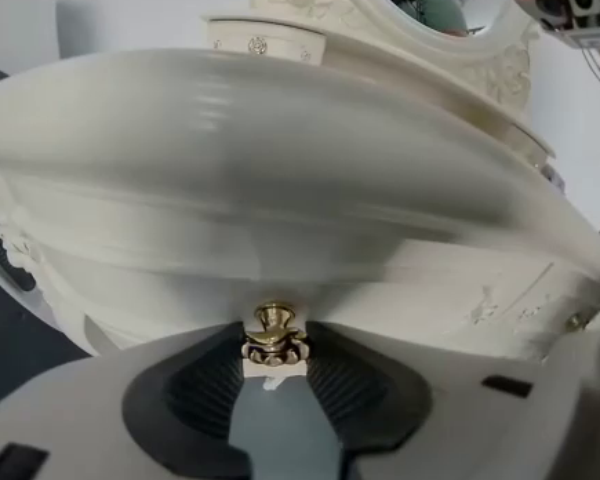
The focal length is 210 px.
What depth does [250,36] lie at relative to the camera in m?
0.203

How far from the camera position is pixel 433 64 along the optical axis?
23.6 centimetres

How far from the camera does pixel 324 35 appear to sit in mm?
212

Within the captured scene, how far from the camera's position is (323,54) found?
0.253 meters

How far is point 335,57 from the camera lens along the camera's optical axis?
0.858 ft

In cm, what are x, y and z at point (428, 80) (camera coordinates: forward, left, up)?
(27.6, -22.9, 26.5)

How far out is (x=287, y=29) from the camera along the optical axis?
0.203 m

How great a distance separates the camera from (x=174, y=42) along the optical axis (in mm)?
245

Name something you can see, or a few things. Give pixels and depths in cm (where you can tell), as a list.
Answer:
- shut drawer (273, 319)
- overhanging tabletop (246, 133)
- small box (265, 36): 20.6 cm

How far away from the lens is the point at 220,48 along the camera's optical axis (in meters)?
0.212
